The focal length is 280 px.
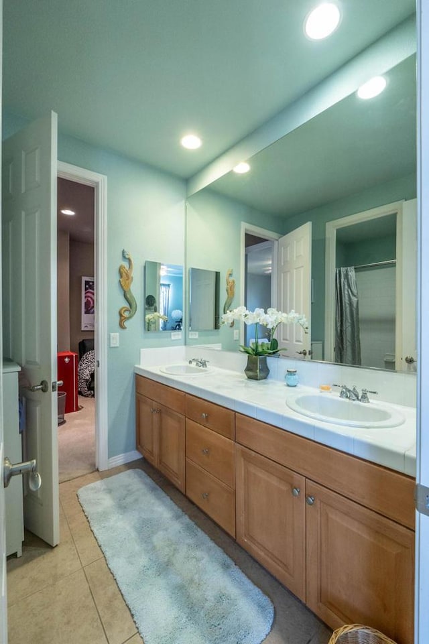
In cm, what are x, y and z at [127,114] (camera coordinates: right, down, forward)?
(-57, -138, 183)

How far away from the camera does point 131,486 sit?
201 cm

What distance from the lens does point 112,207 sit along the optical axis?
224 cm

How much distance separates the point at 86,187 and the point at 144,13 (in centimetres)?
209

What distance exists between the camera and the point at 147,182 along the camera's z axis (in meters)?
2.43

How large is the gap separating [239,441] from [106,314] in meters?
1.45

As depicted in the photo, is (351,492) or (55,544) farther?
(55,544)

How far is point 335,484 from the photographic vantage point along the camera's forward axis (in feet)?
3.28

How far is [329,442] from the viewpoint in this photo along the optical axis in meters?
1.02

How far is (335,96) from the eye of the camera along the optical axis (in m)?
1.51

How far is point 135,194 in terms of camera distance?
7.72 ft

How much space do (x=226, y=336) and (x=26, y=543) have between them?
1.78 m

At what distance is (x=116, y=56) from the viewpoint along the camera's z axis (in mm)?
1441

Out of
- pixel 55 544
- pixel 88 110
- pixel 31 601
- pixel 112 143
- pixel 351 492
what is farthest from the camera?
pixel 112 143

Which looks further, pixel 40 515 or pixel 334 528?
pixel 40 515

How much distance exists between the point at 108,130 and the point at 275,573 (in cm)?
280

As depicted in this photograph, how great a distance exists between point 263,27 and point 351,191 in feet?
2.89

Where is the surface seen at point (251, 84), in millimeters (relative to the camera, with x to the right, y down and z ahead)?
(210, -1366, 1587)

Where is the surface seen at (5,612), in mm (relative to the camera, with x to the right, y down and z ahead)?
(-461, 639, 606)

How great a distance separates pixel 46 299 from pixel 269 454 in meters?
1.33

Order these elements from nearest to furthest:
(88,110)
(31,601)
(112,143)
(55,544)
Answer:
(31,601) < (55,544) < (88,110) < (112,143)

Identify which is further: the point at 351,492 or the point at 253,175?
the point at 253,175

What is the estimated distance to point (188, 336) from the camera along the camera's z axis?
8.88ft
